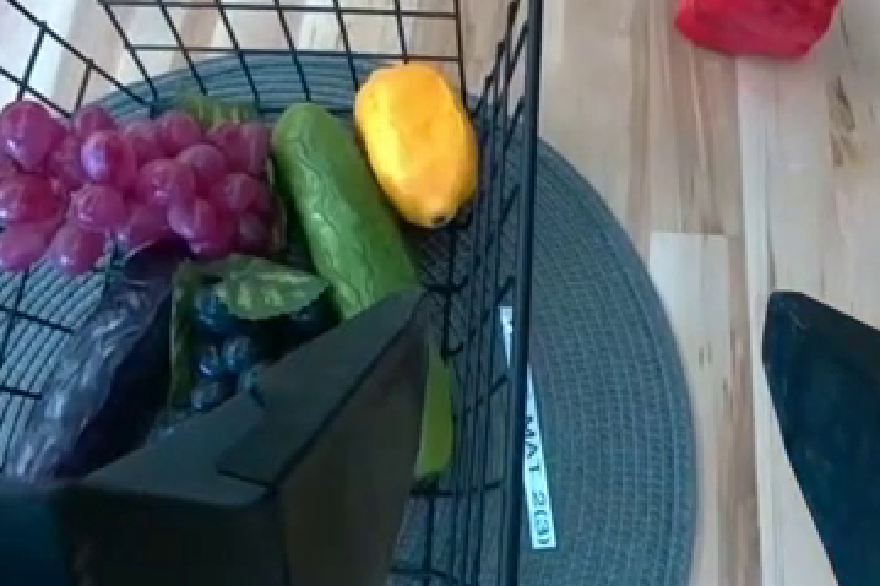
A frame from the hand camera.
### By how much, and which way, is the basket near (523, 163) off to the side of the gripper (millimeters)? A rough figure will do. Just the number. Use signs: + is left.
15

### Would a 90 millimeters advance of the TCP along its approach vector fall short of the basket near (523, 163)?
yes

